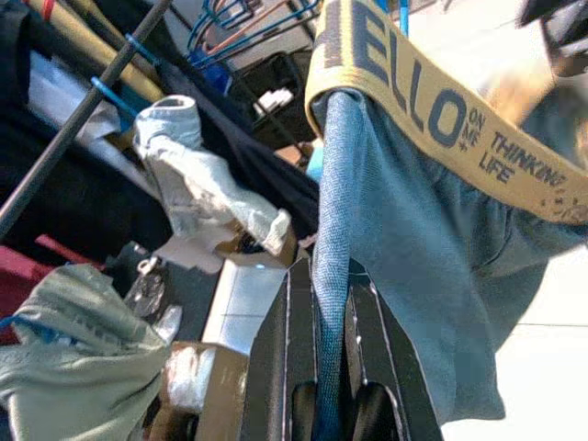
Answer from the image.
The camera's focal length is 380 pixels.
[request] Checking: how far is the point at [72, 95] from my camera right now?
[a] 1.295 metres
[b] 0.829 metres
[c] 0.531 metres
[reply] c
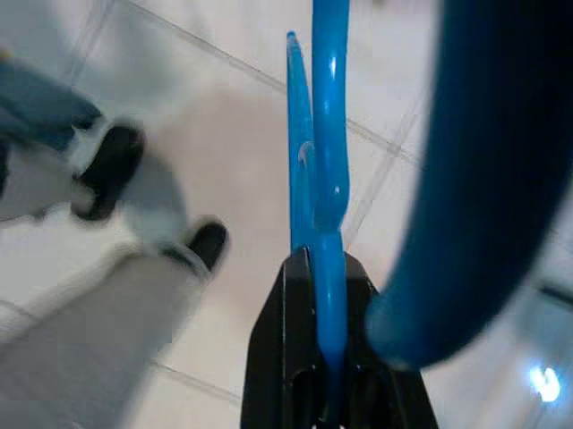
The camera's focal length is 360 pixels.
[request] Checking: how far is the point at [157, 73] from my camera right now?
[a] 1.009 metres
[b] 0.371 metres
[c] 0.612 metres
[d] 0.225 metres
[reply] c
